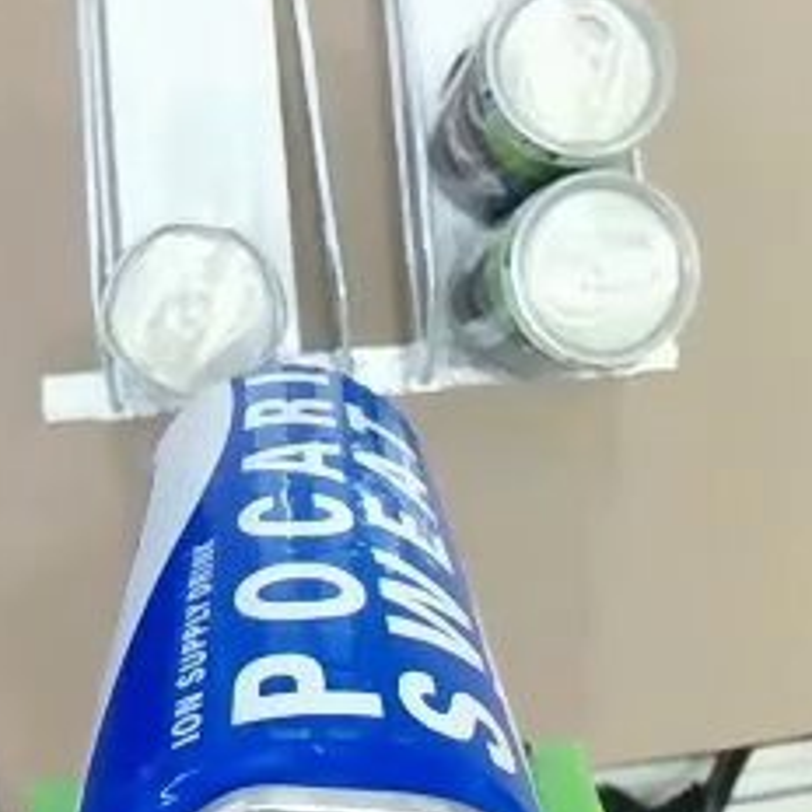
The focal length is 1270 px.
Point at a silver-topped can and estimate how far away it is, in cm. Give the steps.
Location: (589, 274)
Edges: (570, 181), (577, 370)
Size in pixels = sqrt((577 - 570)^2 + (370 - 181)^2) = 189 px
Physical size ≈ 5.2 cm
Distance = focal length * physical size / size in pixels = 1270 * 5.2 / 189 = 34.9 cm
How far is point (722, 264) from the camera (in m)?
0.486
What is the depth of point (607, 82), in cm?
33.8
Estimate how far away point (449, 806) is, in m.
0.104
